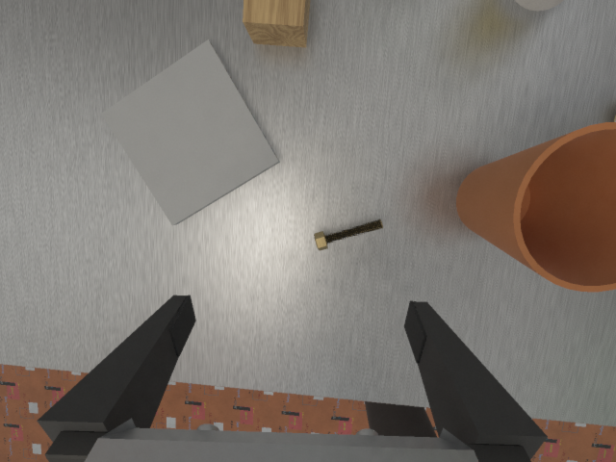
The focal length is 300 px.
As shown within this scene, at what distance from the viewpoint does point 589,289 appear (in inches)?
5.65

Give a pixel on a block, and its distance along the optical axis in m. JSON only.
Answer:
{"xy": [277, 21], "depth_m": 0.189}

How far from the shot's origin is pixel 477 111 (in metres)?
0.219

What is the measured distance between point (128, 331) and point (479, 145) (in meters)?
0.322

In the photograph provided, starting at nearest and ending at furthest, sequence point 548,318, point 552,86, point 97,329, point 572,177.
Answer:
point 572,177 → point 552,86 → point 548,318 → point 97,329

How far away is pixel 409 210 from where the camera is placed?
232 millimetres

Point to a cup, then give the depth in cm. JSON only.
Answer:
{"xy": [551, 207], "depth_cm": 20.4}

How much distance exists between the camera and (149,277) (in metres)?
0.253

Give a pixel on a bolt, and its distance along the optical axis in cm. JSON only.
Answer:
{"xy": [345, 234], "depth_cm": 22.8}

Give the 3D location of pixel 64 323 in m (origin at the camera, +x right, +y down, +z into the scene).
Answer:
(-0.213, 0.081, 0.264)

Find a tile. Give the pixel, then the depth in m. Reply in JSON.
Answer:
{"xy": [191, 134], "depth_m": 0.225}

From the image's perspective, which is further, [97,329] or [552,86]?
[97,329]

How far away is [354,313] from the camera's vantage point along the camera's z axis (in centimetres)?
24.8

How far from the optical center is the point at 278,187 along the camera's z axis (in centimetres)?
23.5

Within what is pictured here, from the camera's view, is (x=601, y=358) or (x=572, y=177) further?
(x=601, y=358)

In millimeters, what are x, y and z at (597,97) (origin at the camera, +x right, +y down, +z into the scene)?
(204, -94, 213)

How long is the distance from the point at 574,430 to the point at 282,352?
4.174 ft

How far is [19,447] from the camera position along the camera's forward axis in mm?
1122

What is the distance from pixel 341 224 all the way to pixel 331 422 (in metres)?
1.032

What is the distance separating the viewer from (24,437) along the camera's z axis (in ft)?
3.655
